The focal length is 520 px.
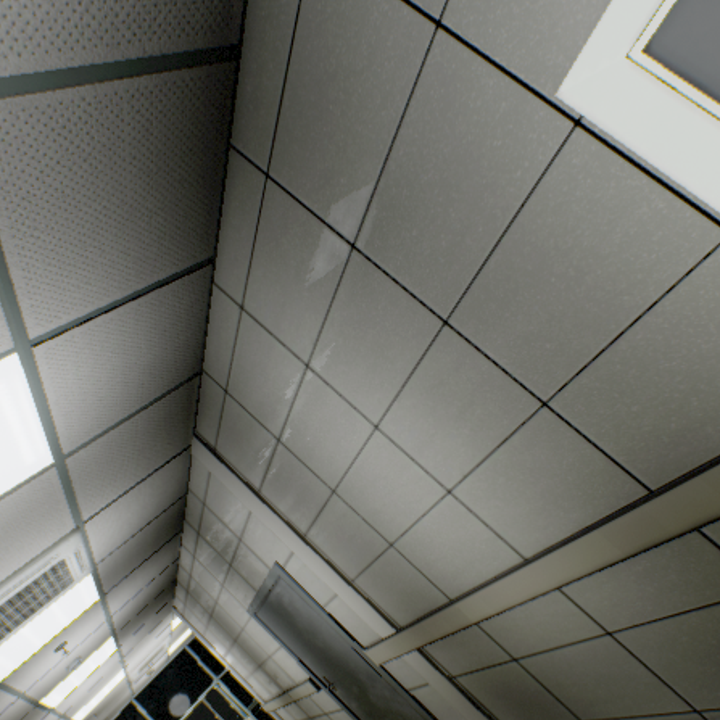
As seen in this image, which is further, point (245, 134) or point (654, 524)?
point (245, 134)

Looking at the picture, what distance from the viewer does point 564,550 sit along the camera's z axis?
84.3 inches

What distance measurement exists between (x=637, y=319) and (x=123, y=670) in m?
10.4

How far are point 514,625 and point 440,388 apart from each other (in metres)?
1.53

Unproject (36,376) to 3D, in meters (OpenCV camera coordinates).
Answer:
(-1.40, 0.08, 2.27)

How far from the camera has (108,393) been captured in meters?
2.77

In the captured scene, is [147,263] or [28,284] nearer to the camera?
[28,284]

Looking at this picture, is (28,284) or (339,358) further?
(339,358)

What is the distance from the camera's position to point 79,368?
244 cm

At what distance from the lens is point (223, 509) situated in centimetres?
462

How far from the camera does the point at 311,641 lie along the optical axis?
16.3 feet

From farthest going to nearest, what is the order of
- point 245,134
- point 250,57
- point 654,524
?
point 245,134 > point 250,57 > point 654,524

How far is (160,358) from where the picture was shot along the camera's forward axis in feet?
9.64

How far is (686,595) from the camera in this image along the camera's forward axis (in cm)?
192

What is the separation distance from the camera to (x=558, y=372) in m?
1.82

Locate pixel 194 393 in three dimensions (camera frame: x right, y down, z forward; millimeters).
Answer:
(-1145, 246, 3587)

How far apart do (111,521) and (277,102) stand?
3.35 meters

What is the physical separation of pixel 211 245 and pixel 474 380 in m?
1.47

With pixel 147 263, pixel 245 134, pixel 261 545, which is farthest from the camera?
pixel 261 545

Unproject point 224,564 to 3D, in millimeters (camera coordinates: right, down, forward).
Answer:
(-1463, 2228, 5470)

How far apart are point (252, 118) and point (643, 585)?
2469mm

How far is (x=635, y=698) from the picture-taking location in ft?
7.91

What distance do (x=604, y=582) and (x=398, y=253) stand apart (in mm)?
1661
